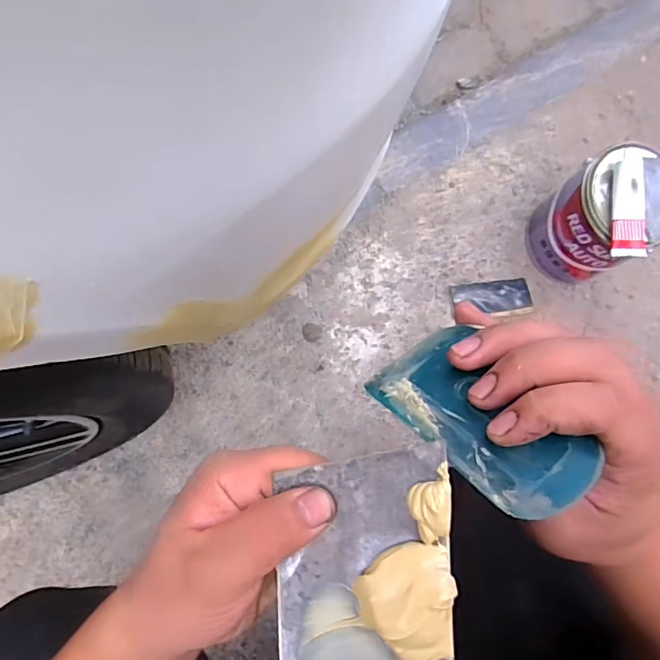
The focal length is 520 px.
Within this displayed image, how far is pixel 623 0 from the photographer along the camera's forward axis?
1065 mm

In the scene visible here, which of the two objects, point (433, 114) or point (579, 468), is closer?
point (579, 468)

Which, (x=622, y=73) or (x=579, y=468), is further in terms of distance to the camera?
(x=622, y=73)

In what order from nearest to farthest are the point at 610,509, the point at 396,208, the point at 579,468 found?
1. the point at 579,468
2. the point at 610,509
3. the point at 396,208

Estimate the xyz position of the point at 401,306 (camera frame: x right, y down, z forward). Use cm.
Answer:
(11.9, -2.8, 88.2)

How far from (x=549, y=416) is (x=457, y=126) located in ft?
2.824

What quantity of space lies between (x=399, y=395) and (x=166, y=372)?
340 mm

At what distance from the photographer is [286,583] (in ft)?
0.685

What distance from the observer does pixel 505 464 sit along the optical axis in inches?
7.88

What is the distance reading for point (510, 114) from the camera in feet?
3.226

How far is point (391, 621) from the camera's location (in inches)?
7.19

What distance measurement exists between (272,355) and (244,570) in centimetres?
64.7

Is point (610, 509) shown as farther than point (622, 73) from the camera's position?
No

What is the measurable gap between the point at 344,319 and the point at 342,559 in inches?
26.28

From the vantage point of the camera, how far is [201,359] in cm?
81.4

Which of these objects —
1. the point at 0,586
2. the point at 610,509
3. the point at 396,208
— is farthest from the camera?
the point at 396,208

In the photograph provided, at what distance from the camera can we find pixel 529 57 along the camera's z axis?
1020mm

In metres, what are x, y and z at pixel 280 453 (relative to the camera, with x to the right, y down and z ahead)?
(-0.021, 0.056, 0.221)

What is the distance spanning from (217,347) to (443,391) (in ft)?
2.076

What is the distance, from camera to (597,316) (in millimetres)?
909

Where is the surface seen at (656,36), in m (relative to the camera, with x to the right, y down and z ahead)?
(0.595, -0.512, 1.061)

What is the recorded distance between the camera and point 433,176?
936 millimetres

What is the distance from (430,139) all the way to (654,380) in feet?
1.835
